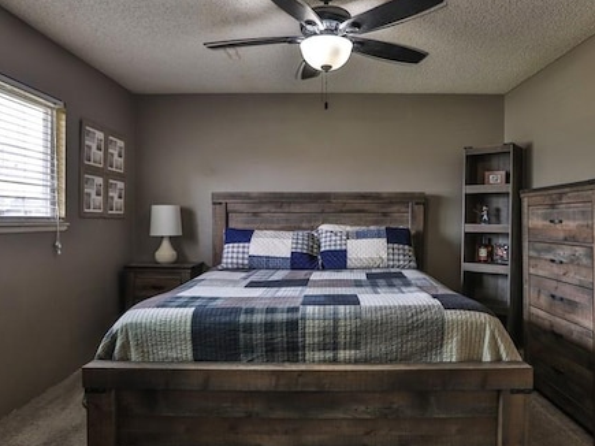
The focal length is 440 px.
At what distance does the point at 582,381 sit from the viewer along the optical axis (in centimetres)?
217

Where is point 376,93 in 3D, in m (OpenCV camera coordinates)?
(0.73, -1.19, 3.99)

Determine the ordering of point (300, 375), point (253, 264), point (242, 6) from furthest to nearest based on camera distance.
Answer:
point (253, 264)
point (242, 6)
point (300, 375)

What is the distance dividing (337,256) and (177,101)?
2.11 meters

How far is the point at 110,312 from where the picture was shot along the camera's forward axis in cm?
369

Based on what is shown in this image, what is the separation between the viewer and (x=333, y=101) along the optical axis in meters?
4.04

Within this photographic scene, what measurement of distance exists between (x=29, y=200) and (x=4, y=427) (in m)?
1.25

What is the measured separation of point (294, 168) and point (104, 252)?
1.74m

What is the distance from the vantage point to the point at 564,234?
229cm

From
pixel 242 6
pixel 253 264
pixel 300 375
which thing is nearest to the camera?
pixel 300 375

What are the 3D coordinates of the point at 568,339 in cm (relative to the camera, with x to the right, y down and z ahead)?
(145, 63, 228)

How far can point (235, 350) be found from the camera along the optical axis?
1.93 meters

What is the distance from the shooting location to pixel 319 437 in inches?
73.9

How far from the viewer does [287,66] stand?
3.33 metres

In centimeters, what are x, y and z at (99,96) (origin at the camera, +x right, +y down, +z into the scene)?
(-154, -99, 355)

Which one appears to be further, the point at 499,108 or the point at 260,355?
the point at 499,108

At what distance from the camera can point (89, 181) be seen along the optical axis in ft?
11.1

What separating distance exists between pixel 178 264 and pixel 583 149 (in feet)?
10.5

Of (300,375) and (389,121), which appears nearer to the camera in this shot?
(300,375)

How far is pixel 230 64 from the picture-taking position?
334 centimetres

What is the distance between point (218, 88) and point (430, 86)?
186 cm

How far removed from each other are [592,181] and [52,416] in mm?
3090

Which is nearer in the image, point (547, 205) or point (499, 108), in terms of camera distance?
point (547, 205)
